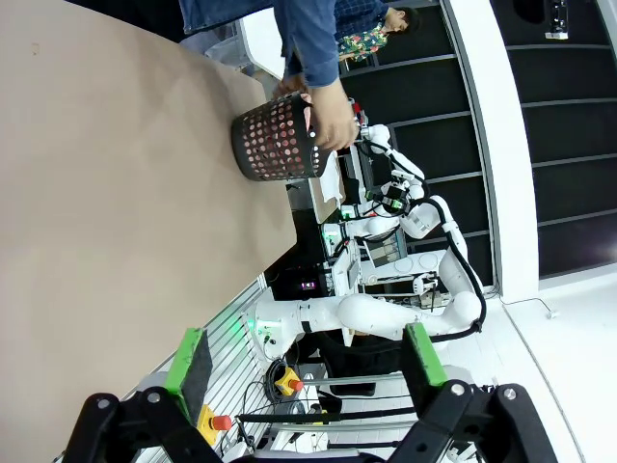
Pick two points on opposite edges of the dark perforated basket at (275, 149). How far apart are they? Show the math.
Actual span ≈ 20.4 cm
Edges: (263, 105), (290, 179)
Span in pixels = √((290 - 263)² + (179 - 105)²) = 79 px
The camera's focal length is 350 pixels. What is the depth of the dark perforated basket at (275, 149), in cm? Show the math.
Depth = focal length · actual span / span in pixels = 350 · 20.4 / 79 = 90.4 cm
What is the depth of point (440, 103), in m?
3.83
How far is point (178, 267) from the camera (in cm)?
59.3
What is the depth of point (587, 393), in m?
2.14
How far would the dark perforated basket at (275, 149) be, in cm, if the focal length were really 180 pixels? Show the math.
Depth = focal length · actual span / span in pixels = 180 · 20.4 / 79 = 46.5 cm
